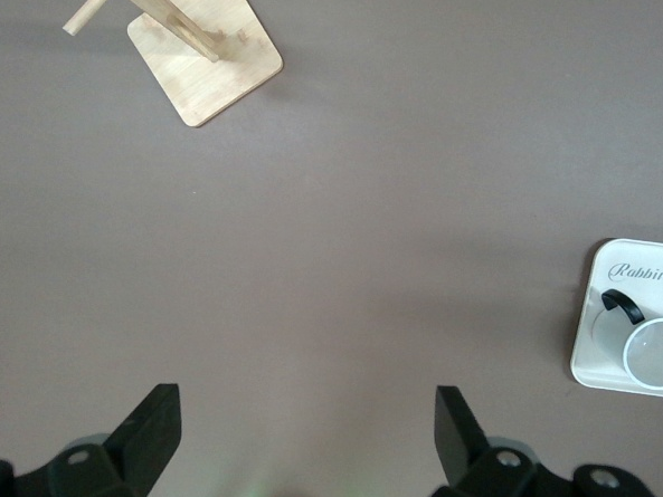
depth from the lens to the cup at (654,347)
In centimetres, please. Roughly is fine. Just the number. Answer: 56
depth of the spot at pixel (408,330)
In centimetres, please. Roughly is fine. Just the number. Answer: 64
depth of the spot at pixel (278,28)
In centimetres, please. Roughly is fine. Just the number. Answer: 58
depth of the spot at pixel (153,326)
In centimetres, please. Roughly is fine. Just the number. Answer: 66
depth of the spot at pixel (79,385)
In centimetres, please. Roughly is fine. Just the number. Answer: 69
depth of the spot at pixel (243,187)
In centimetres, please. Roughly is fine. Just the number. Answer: 62
